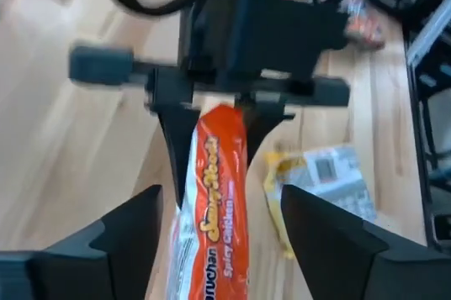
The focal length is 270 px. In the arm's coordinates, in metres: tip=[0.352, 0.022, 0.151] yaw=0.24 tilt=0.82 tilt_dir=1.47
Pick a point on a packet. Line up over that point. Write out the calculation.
Packet: pixel (212, 207)
Spot straight below the gripper: (199, 213)
Gap right in the image ≈ 0.006 m
Gap up in the image ≈ 0.003 m
Image right, in the arm's axes = (cos(yaw), sin(yaw)) = (cos(0.24), sin(0.24)) = (0.971, 0.238)
Image up, in the arm's axes = (-sin(yaw), cos(yaw)) = (-0.238, 0.971)
Move = gap right × image right + gap up × image up = 0.006 × (0.971, 0.238) + 0.003 × (-0.238, 0.971) = (0.005, 0.004) m
Target = tip + move = (0.352, 0.022) + (0.005, 0.004) = (0.357, 0.026) m
Distance to move = √(0.005² + 0.004²) = 0.006 m
Lined up to begin with (within 0.02 m)? 0.006 < 0.02, so yes
